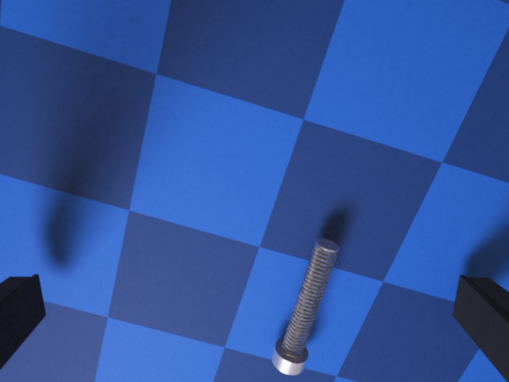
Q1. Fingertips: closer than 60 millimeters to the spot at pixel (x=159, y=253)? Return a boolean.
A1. true

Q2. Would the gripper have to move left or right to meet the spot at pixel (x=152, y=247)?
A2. left

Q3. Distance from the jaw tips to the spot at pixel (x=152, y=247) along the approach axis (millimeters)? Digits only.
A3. 5

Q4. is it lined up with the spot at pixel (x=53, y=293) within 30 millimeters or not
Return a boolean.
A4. false

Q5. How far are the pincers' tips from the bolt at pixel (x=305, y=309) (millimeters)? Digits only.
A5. 14

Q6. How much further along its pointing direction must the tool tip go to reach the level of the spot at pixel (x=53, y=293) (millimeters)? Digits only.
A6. 7

